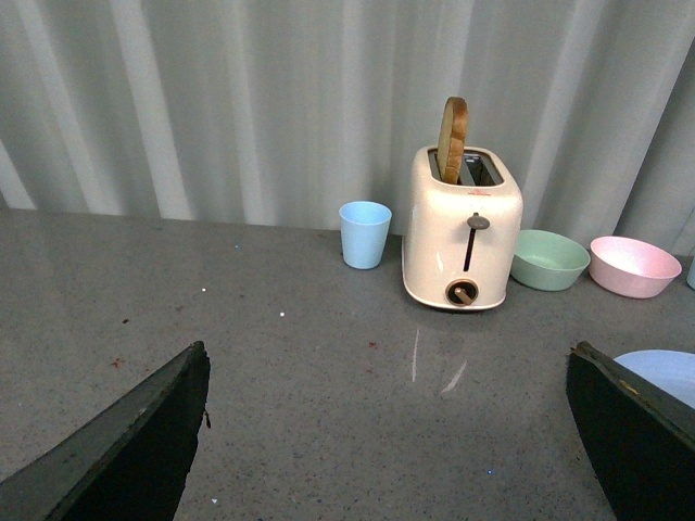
Prompt: The point at column 130, row 370 and the point at column 181, row 266: which of them is farther from the lens?
Response: I'd go with the point at column 181, row 266.

Prompt: The point at column 206, row 41 and the point at column 270, row 499: which of them is farther from the lens?
Response: I'd go with the point at column 206, row 41.

Prompt: The point at column 493, row 193 and the point at column 419, row 75: which of them is farther from the lens?
Response: I'd go with the point at column 419, row 75.

